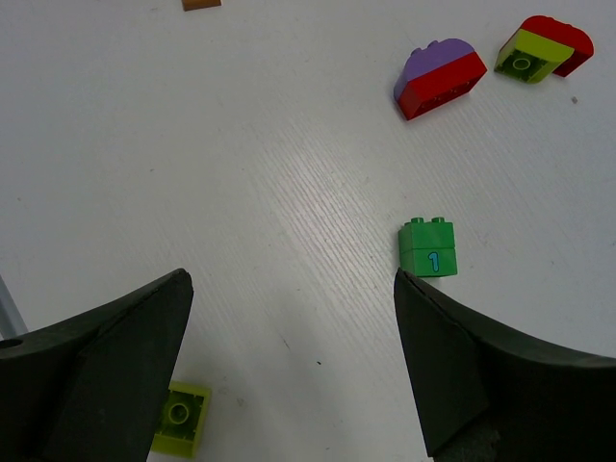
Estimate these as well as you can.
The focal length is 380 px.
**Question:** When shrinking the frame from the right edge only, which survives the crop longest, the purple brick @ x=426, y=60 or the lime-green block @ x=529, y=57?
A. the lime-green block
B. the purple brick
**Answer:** B.

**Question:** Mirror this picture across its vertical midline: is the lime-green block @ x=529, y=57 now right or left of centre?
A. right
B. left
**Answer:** B.

